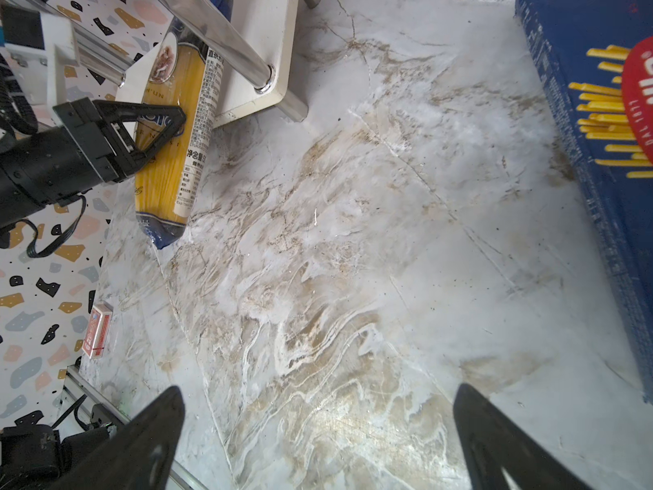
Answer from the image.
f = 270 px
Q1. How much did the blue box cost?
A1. Can't tell from the photo.

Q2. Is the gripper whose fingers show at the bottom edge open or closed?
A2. It's open.

Q3. How far does the spot at x=252, y=156 lie from the point of view of this shot? Spell it out.
A3. Thirty-nine centimetres

Q4. Which of these is closer to the viewer: the spot at x=633, y=221 or the spot at x=5, y=398?
A4. The spot at x=633, y=221

Q5. What depth does the camera see the spot at x=374, y=174 at? Spell it out.
A5. Twenty-seven centimetres

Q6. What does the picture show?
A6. A marble-patterned surface seen from above, with a black robotic gripper at the left holding a yellow package by a white rack, a blue box at the right, and two dark gripper fingers at the bottom edge.

